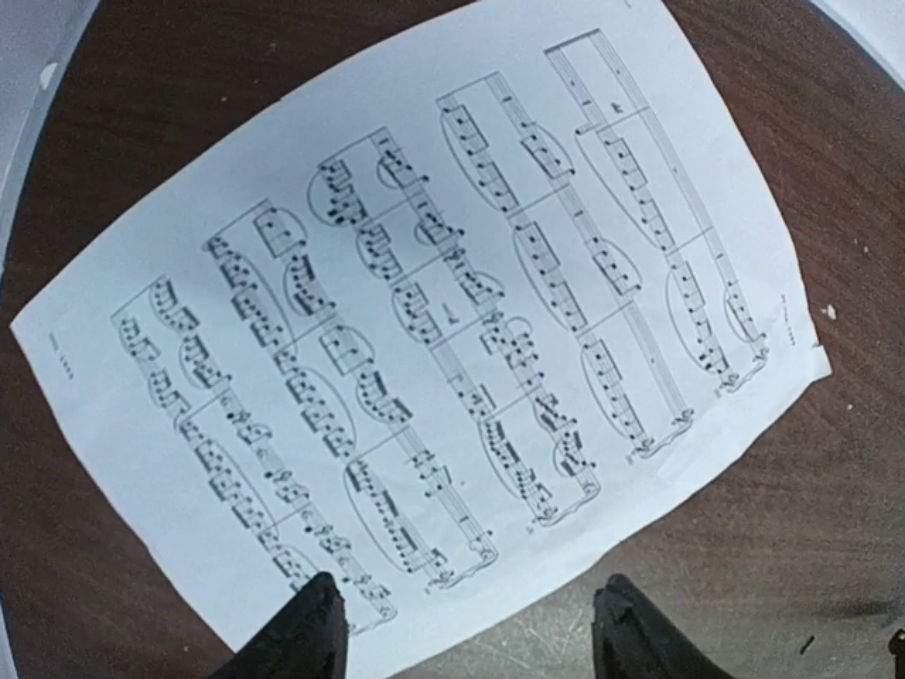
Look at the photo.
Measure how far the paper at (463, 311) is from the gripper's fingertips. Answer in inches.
3.6 inches
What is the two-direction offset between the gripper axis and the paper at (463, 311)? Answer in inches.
left: 0.1 inches / up: 1.4 inches
